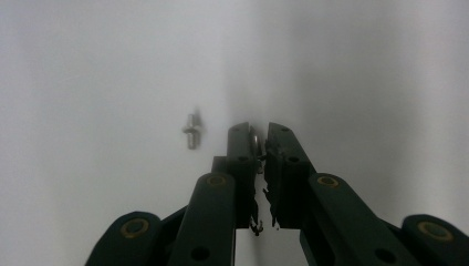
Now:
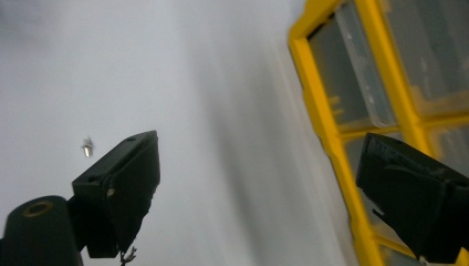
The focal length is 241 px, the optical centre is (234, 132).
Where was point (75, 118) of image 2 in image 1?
[176, 64]
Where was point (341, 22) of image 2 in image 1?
out of view
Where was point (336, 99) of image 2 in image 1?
out of view
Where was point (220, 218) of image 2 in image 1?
out of view
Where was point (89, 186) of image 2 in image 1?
on the gripper
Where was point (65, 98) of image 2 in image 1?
[160, 18]
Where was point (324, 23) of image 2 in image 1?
out of view
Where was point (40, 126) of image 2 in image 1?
[112, 74]
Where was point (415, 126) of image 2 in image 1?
out of view
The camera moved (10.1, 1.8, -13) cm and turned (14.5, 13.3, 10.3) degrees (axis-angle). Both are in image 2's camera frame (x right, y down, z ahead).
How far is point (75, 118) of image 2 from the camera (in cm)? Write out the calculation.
Match in image 1: (176, 64)
Lens distortion: small
With the camera's turn undone = (176, 64) rotated by (-14.5, -13.3, -10.3) degrees = (109, 141)
Parallax in x = 109 − 75 = 34 px
Pixels from centre = 109 − 234 = -125 px
Depth = (focal length × move right − pixels from centre × move ahead) ÷ parallax = (241 × 10.1 − (-125) × (-13)) ÷ 34 = (2434.1 − 1625) ÷ 34 = 809.1 ÷ 34 = 23.8 cm
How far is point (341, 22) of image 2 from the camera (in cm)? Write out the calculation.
Match in image 1: out of view, so can't triangulate
Estimated depth ≈ 20.9 cm
